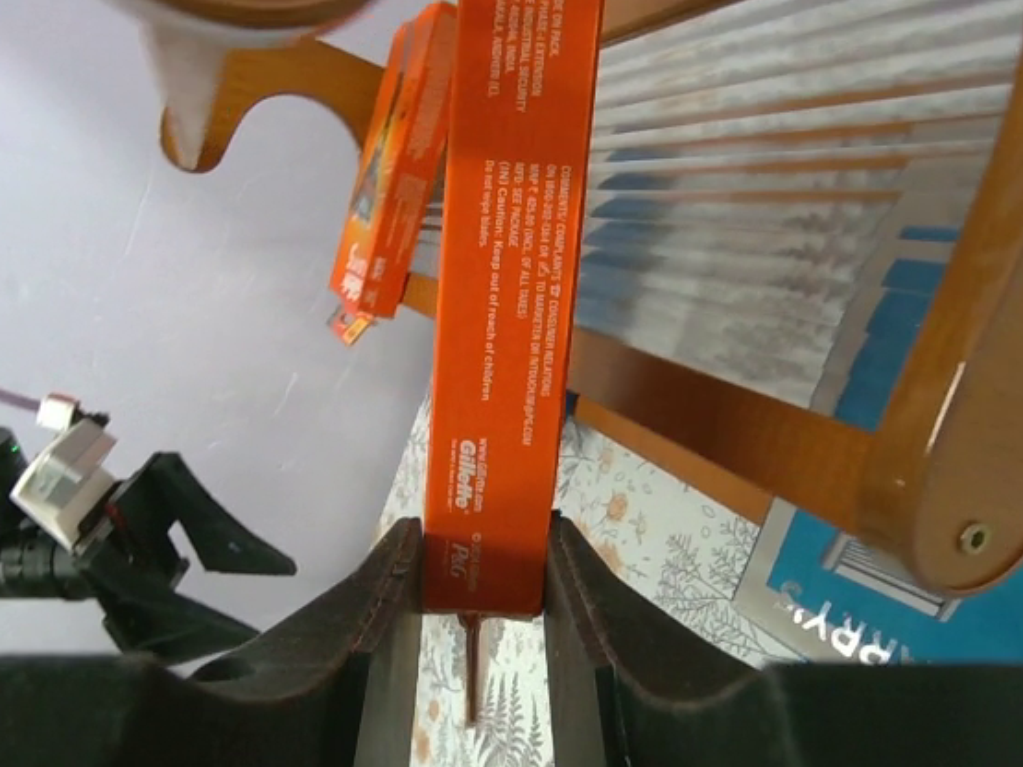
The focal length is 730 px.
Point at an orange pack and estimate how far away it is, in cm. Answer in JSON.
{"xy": [526, 48], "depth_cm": 11.7}
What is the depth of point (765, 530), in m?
0.279
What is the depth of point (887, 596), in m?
0.232
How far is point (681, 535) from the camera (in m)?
0.412
